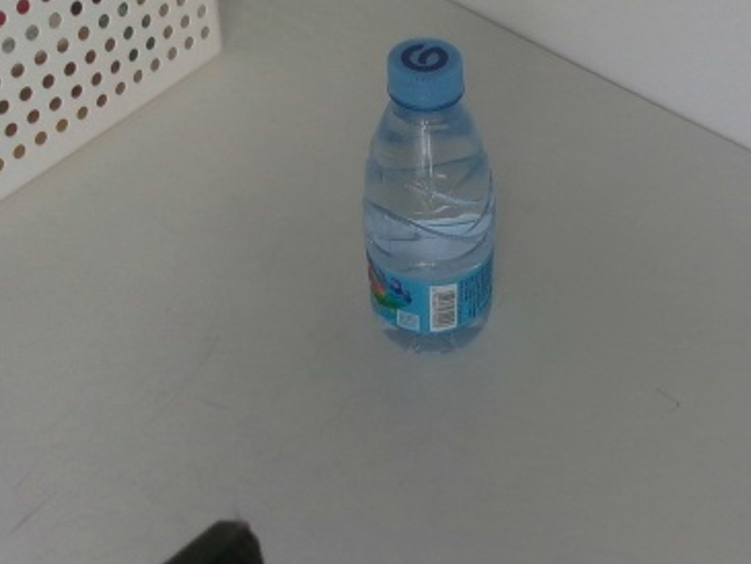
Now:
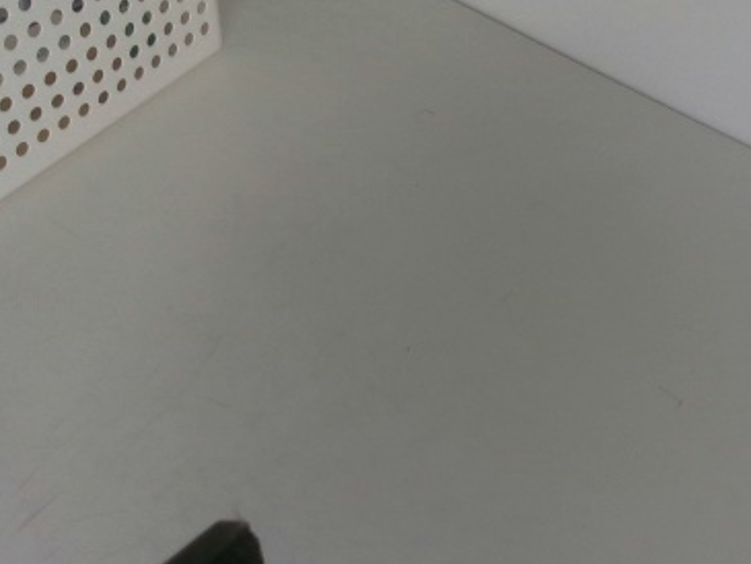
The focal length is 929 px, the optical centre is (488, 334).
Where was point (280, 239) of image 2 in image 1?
[278, 241]
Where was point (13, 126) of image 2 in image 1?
[10, 129]
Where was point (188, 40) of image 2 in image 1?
[188, 43]
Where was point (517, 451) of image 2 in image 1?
[514, 452]
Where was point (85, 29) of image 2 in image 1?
[83, 33]
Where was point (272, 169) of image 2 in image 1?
[270, 172]
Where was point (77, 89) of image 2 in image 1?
[75, 92]
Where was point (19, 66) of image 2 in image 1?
[17, 69]
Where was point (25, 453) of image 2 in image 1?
[22, 455]
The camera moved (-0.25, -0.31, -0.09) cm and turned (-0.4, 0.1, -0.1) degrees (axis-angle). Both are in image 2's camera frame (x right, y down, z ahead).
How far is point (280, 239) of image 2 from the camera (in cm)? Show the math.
Match in image 1: (278, 241)
Lens distortion: small
Corrected for the turn = (278, 241) rotated by (0.4, -0.1, 0.1) degrees = (276, 234)
Shift in y = 234 − 239 = -5 px, too small to triangulate
Depth by eye ≈ 55.9 cm
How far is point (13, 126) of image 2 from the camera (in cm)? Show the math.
Match in image 1: (10, 129)
Lens distortion: small
Corrected for the turn = (10, 129) rotated by (0.4, -0.1, 0.1) degrees = (8, 121)
Shift in x = 8 − 13 = -5 px, too small to triangulate
Depth by eye ≈ 53.4 cm
